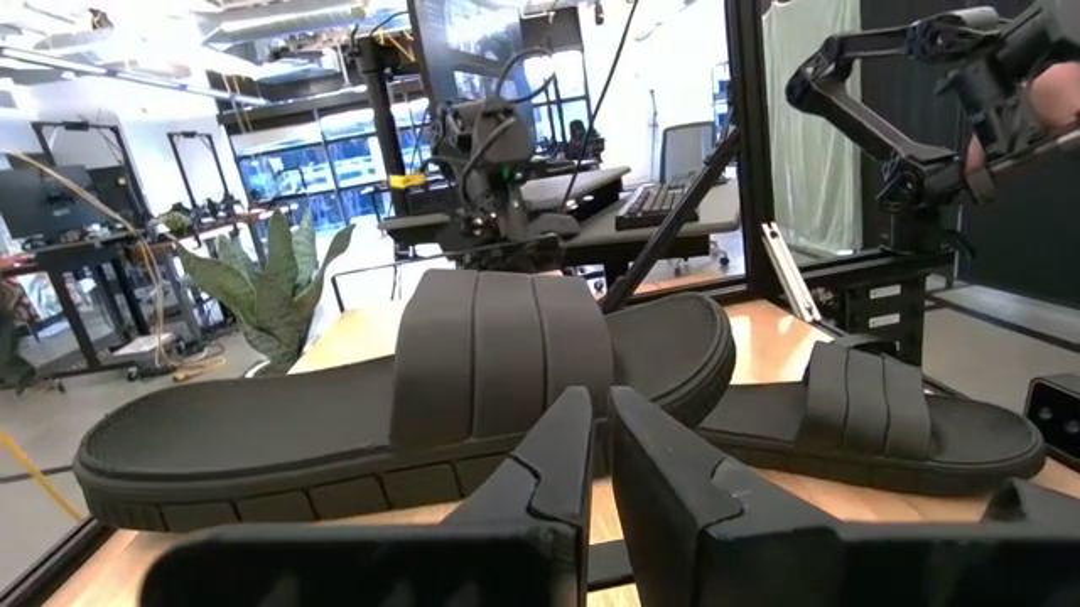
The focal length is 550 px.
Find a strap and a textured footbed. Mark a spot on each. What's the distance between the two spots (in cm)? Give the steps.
Strap: pixel (503, 339), depth ≈ 17.0 cm
Textured footbed: pixel (984, 439), depth ≈ 36.0 cm
Gap across the image ≈ 31.6 cm
Depth gap = 36.0 - 17.0 = 19.0 cm
Straight-line distance = √(gap across the image² + depth gap²) = √(31.6² + 19.0²) = 36.9 cm
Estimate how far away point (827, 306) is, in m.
0.836
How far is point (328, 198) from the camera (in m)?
4.970
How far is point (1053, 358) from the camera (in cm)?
244.2
